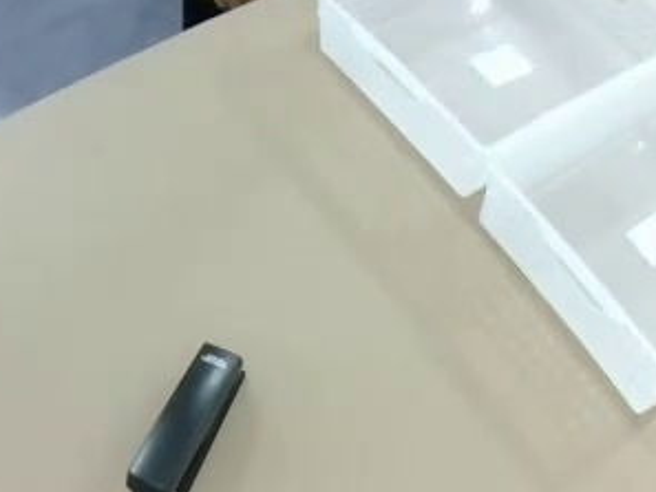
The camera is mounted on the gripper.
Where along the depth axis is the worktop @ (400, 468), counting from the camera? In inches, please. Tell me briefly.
Measured from the camera, the worktop @ (400, 468) is 20.4 inches away.
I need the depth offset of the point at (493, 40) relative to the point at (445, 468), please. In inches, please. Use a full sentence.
The distance from the camera to the point at (493, 40) exceeds that to the point at (445, 468) by 8.5 inches.
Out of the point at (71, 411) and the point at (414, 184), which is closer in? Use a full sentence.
In the depth comparison of the point at (71, 411) and the point at (414, 184), the closer one is the point at (71, 411).
